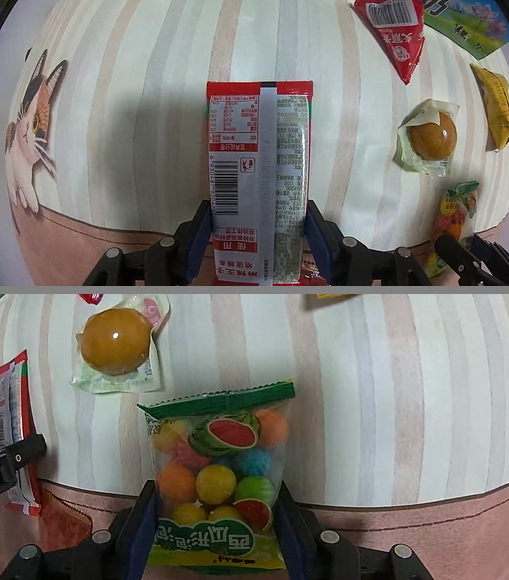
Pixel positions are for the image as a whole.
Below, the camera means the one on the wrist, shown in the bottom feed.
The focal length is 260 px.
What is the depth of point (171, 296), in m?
0.150
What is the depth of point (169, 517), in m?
0.097
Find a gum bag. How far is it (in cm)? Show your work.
Pixel: (221, 471)
Edges: (156, 483), (281, 476)
Span in the image = sqrt((281 - 156)^2 + (483 - 476)^2) = 125 px
Physical span: about 5.0 cm
Distance from the camera = focal length * physical span / span in the image = 260 * 5.0 / 125 = 10.4 cm
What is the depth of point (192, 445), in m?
0.099
